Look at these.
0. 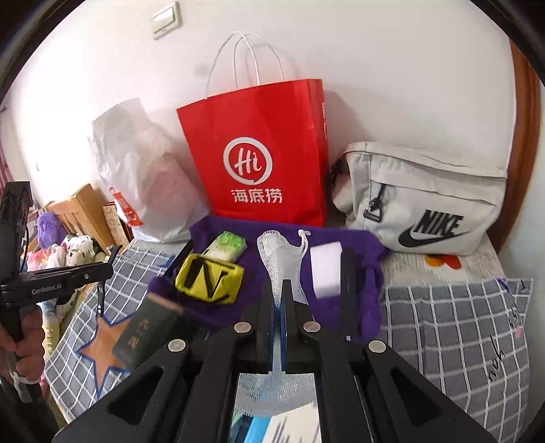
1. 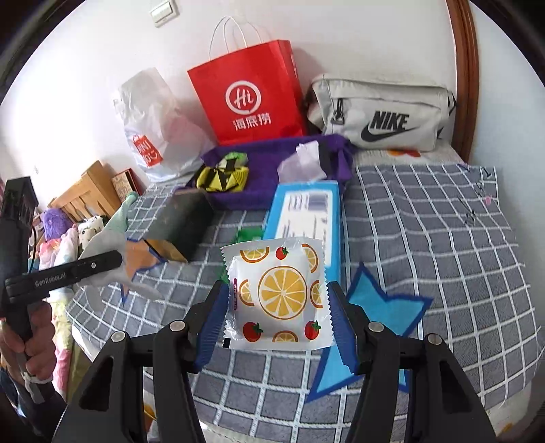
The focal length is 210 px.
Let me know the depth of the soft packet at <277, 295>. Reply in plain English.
Its depth is about 10.9 cm.
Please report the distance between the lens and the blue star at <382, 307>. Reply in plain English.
Maybe 20.4 cm.
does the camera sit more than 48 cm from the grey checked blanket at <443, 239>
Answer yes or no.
no
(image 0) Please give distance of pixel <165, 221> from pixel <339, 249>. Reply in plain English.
Looks like 33.9 cm.
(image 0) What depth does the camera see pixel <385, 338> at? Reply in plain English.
Around 22.4 cm.
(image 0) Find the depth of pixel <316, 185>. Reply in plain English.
That's 32.3 cm.
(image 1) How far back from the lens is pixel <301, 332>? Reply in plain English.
Roughly 10.3 cm.
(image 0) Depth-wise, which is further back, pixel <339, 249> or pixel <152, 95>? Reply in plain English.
Pixel <152, 95>, it's more distant.
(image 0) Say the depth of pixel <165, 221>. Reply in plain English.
It's about 38.8 cm away.
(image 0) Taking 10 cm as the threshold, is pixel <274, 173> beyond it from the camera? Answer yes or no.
yes
